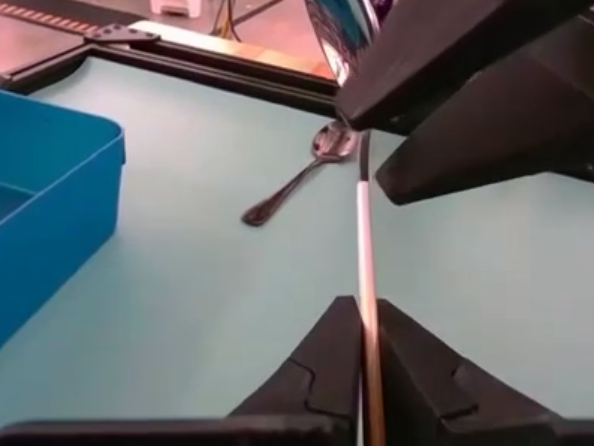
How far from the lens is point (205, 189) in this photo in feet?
1.193

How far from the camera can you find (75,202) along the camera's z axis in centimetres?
25.4

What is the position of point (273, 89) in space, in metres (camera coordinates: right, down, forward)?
(-0.024, -0.139, 0.508)

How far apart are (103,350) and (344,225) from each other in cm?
18.0

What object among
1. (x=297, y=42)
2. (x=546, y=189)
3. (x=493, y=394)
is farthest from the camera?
(x=297, y=42)

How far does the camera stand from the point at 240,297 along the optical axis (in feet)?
0.922

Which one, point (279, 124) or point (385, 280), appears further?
point (279, 124)

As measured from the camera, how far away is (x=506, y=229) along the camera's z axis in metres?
0.374

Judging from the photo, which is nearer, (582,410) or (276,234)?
(582,410)

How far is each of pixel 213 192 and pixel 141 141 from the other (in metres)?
0.093

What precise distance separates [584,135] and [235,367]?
0.624 feet

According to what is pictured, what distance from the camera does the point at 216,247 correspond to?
31.2 centimetres

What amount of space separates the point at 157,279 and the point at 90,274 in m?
0.037

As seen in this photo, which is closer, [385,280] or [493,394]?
[493,394]

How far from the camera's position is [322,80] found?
0.545 m

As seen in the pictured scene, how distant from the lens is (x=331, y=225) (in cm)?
34.8

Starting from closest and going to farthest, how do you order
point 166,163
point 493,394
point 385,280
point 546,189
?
point 493,394 → point 385,280 → point 166,163 → point 546,189

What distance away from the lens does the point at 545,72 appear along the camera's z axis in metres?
0.114

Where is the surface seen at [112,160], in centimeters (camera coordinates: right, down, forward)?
(-10.3, -3.5, 27.8)

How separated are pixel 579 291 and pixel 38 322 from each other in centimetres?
33.6

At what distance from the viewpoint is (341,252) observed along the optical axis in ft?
1.068

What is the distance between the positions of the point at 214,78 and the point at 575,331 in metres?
0.404

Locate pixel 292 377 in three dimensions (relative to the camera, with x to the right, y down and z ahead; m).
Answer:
(-0.001, 0.022, 0.067)
